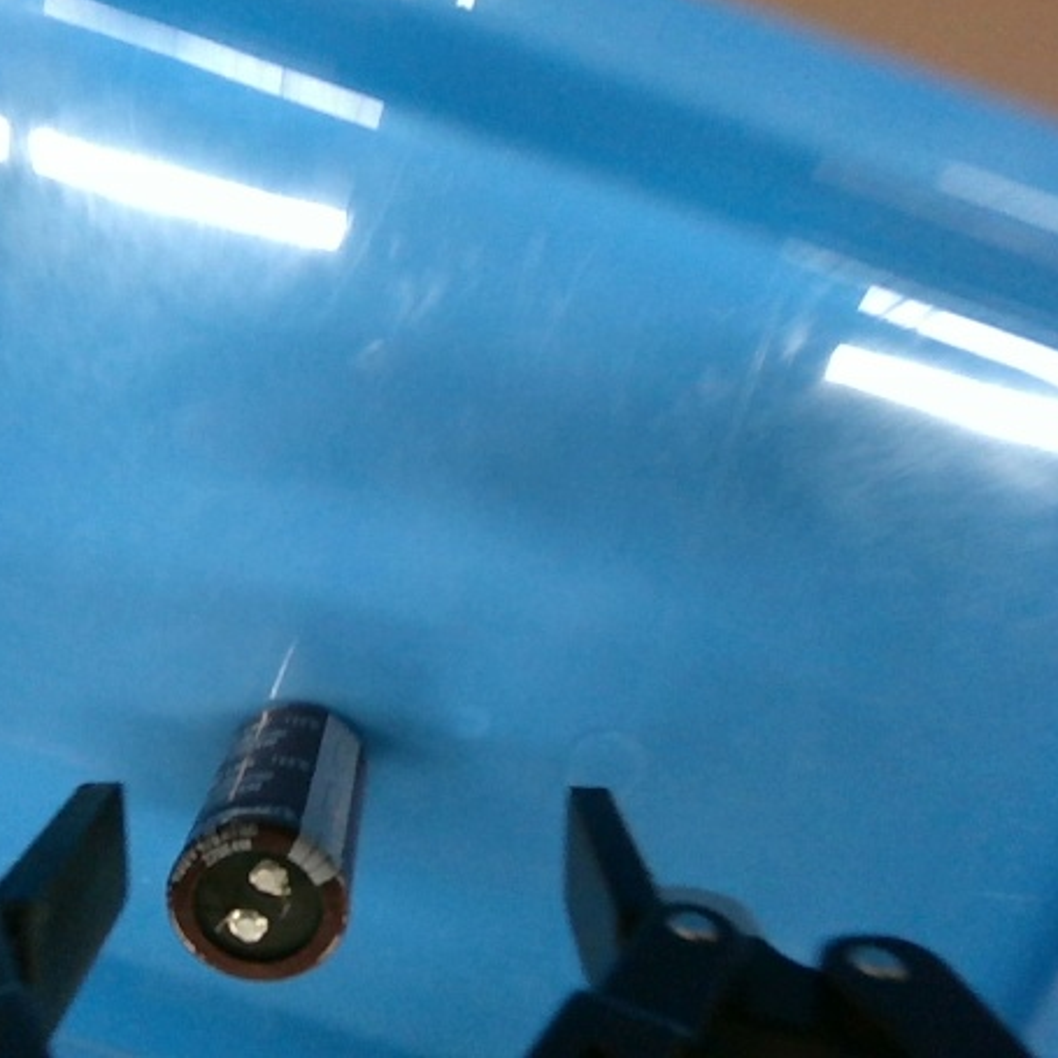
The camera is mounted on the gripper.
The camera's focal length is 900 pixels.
Is the breadth of the capacitor seen at column 263, row 838 smaller than 13 millimetres? Return a boolean.
false
Compare the depth of the capacitor seen at column 263, row 838 and the blue tray seen at column 463, row 408. Which is farther?
the blue tray
Along its longest axis, how long is the capacitor seen at column 263, row 838?
52 millimetres
Measure the straight-line distance from the capacitor seen at column 263, row 838 to the blue tray seen at column 463, row 408.
85 millimetres
